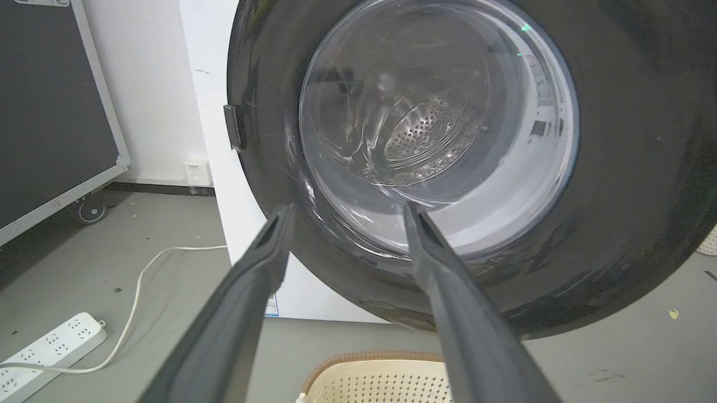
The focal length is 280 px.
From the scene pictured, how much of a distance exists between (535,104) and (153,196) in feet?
4.350

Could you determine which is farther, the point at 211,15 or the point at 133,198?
the point at 133,198

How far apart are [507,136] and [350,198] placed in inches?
10.39

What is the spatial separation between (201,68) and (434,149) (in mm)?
360

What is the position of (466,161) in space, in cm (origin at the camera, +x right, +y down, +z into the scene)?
(18.6, -5.7, 45.3)

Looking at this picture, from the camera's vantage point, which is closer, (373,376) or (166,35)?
(373,376)

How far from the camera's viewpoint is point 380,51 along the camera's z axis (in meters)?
0.376

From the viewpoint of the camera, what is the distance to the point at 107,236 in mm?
893

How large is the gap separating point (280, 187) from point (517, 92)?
363 millimetres

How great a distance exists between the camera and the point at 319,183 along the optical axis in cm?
44.1

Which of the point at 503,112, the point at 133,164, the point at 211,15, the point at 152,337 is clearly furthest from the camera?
the point at 133,164

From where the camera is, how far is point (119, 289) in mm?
705

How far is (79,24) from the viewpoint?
748 millimetres

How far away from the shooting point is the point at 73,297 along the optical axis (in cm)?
67.6

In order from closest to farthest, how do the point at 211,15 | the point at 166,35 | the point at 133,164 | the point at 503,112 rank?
the point at 211,15
the point at 503,112
the point at 166,35
the point at 133,164

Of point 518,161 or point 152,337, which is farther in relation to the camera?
point 152,337

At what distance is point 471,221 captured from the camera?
1.563 feet

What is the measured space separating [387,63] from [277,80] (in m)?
0.156

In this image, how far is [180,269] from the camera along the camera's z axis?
77.1 cm

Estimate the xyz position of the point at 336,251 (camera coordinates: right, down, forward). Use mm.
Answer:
(-29, 89, 436)

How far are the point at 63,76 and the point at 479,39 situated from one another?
1.073 m

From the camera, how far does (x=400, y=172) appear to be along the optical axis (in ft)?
1.552

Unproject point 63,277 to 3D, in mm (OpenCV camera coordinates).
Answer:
(-820, 229, 732)
